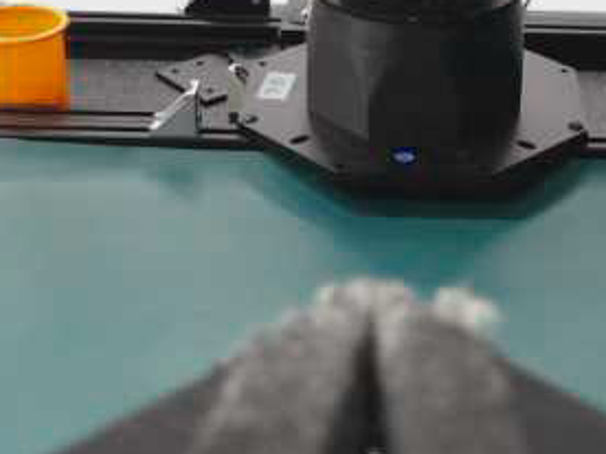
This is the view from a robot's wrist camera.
distance camera the surface at (x=470, y=12)
[centimeters] Number only.
=> 76
the camera and the surface at (x=339, y=143) more than 58 cm apart? True or false?
=> True
Between the surface at (x=143, y=121) and the surface at (x=146, y=299), what's closest to the camera?
=> surface at (x=146, y=299)
Estimate the camera's range to the surface at (x=139, y=71). [centimeters] Number only.
=> 92
Measure how far the surface at (x=150, y=91) and the surface at (x=146, y=299) are from each other. [centimeters] Number only.
=> 23
Is it more than 100 cm from the camera to the surface at (x=539, y=196)? True or false?
=> False
i need the depth for the surface at (x=150, y=91)
[centimeters] Number only.
=> 89
